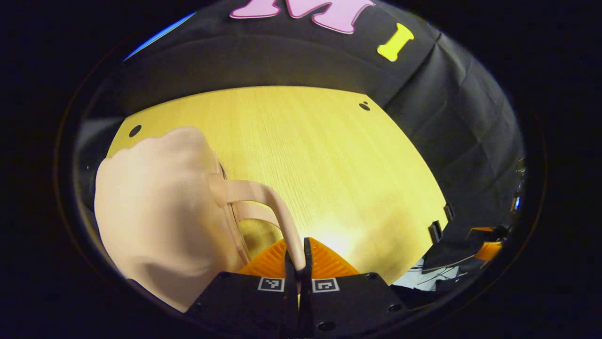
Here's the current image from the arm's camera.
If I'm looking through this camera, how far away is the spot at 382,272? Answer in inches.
9.3
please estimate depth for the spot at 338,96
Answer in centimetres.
53.5
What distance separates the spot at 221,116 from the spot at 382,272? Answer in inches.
23.2
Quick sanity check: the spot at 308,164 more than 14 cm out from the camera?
Yes.
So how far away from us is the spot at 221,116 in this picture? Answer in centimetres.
33.5
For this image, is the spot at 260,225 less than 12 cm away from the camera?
No.
